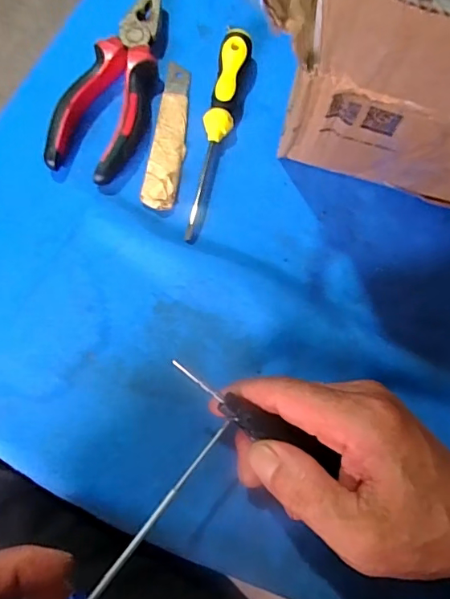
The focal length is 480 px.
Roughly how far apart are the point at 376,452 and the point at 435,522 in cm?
3.9

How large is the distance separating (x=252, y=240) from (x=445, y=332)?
138mm

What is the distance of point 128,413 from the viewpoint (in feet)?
0.938

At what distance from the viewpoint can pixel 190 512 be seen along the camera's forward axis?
0.272 meters

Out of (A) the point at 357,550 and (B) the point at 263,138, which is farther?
(B) the point at 263,138

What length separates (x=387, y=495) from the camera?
212 millimetres

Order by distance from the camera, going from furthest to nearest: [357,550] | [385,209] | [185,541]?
[385,209] > [185,541] > [357,550]

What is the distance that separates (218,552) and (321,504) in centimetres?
8.5

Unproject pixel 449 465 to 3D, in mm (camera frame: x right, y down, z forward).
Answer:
(107, 79, 229)

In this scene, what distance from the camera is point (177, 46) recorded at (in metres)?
0.363

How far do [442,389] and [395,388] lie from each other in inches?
1.14

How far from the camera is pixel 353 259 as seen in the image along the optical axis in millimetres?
321

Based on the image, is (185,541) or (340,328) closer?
(185,541)

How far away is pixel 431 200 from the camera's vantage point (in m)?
0.333

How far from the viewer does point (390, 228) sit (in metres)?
0.328

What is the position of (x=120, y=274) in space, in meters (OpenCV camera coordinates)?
(-0.067, -0.016, 0.309)

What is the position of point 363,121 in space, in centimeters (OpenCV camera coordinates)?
(7.6, -9.7, 26.4)

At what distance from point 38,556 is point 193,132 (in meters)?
0.271

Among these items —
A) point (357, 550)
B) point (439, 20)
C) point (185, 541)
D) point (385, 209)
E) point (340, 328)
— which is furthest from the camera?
point (385, 209)

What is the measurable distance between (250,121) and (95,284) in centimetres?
16.0

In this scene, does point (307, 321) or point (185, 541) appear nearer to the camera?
point (185, 541)

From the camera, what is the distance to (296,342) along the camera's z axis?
0.985 feet

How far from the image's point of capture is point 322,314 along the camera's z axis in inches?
11.97
